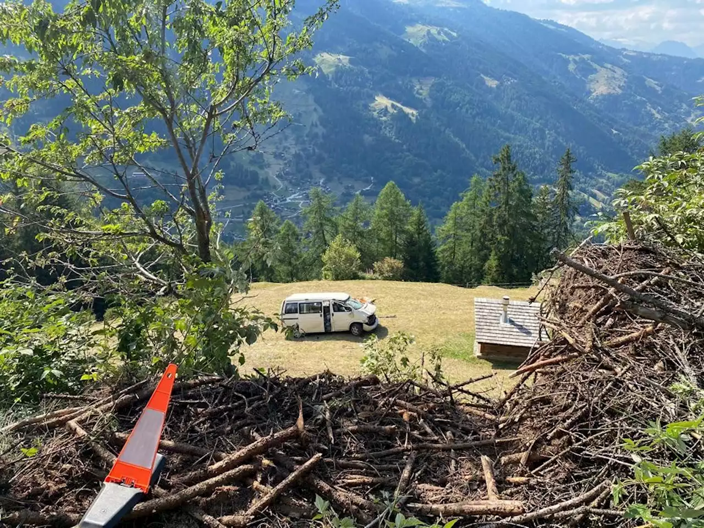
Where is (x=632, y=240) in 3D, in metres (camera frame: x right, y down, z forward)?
(2.94, -0.25, 4.41)

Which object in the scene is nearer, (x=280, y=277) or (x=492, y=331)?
(x=492, y=331)

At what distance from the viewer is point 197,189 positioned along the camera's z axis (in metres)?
7.91

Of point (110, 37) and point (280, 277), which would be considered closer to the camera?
point (110, 37)

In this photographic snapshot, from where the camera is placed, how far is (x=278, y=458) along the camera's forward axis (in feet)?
10.3

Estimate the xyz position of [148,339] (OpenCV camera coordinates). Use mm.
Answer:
(-2436, 906, 5043)

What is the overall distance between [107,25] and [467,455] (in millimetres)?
7009

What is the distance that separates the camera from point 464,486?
3006 mm

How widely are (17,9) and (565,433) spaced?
26.9ft

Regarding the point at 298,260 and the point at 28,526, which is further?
the point at 298,260

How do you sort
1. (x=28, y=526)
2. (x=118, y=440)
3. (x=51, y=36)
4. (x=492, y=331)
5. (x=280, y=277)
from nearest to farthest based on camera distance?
(x=28, y=526) < (x=118, y=440) < (x=51, y=36) < (x=492, y=331) < (x=280, y=277)

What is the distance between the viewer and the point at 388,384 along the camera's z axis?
4336 millimetres

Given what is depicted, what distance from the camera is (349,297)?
1895cm

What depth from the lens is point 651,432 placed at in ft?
6.68

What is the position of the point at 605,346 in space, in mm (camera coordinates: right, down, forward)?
(2089, 681, 3463)

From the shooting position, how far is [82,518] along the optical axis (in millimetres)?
2541

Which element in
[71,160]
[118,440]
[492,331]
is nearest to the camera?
[118,440]

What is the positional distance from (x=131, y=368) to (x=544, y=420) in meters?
3.99

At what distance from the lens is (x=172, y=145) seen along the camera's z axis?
7.80m

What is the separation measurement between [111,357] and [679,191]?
719 cm

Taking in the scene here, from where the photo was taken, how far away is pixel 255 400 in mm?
3914

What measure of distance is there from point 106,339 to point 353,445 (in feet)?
11.0

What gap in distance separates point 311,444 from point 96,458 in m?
1.62
